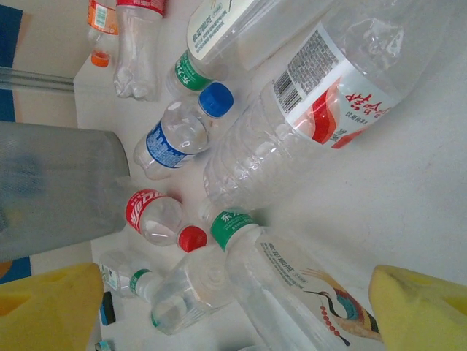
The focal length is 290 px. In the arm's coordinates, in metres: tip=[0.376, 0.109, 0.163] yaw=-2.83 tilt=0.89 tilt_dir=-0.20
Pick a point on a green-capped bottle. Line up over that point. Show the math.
Green-capped bottle: pixel (292, 286)
Spot straight below the gripper: (396, 214)
Gap right in the picture ≈ -0.049 m
Gap up in the picture ≈ -0.052 m
Picture right, in the arm's axes = (cos(yaw), sin(yaw)) = (cos(-2.83), sin(-2.83)) = (-0.952, -0.307)
Picture up, in the arm's axes = (-sin(yaw), cos(yaw)) = (0.307, -0.952)
Move = gap right × picture right + gap up × picture up = -0.049 × (-0.952, -0.307) + (-0.052) × (0.307, -0.952) = (0.031, 0.065) m
Target = tip + move = (0.376, 0.109) + (0.031, 0.065) = (0.407, 0.174) m
Length of the move = √(0.031² + 0.065²) = 0.072 m
Lined up before moving (within 0.02 m)? 0.072 ≥ 0.02, so no
